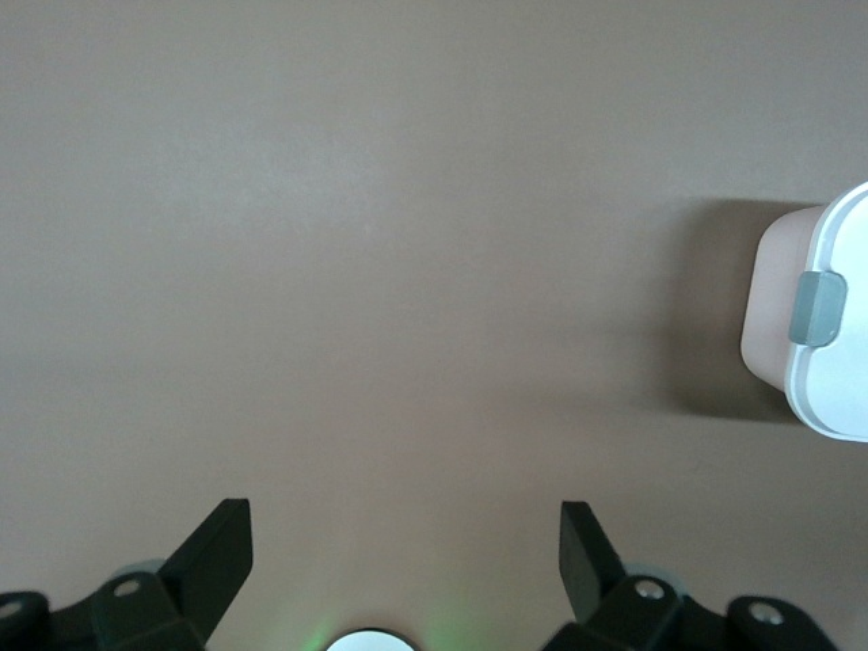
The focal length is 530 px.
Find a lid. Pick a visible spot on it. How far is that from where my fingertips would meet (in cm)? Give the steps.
Where the fingertips would meet: at (405, 530), depth ~ 16.4 cm
Lid: at (827, 373), depth ~ 46.6 cm
Ahead = object depth - fingertip depth = 46.6 - 16.4 = 30.2 cm
Right of the fingertips ~ 35.9 cm
Down from the fingertips ~ -2.4 cm
Total distance = sqrt(ahead**2 + right**2 + down**2) = sqrt(30.2**2 + 35.9**2 + (-2.4)**2) = 47.0 cm
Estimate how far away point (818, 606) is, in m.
0.68
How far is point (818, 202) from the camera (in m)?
0.59
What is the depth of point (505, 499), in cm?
66.1
